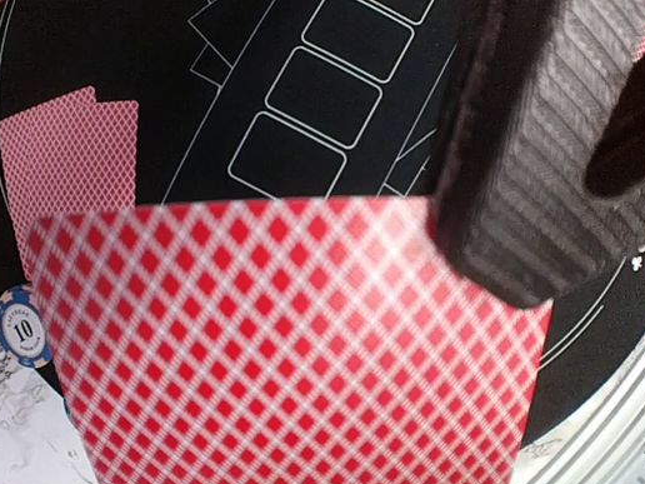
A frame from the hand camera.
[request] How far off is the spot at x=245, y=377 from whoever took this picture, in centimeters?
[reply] 4.8
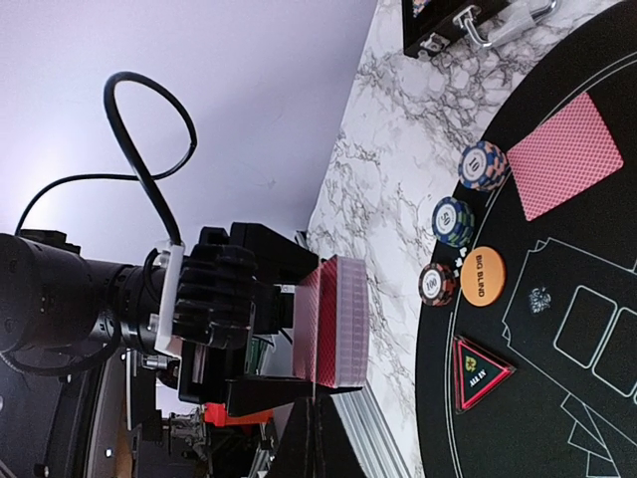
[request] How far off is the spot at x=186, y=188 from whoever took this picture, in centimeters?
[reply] 67.4
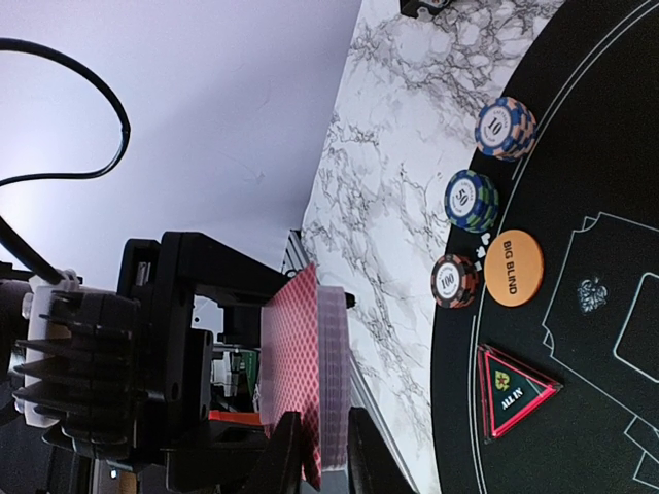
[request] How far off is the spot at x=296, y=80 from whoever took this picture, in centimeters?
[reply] 55.4
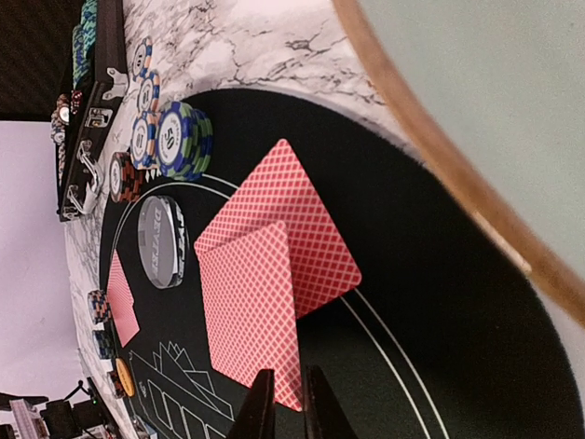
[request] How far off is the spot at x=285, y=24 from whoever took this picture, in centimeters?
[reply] 12.4
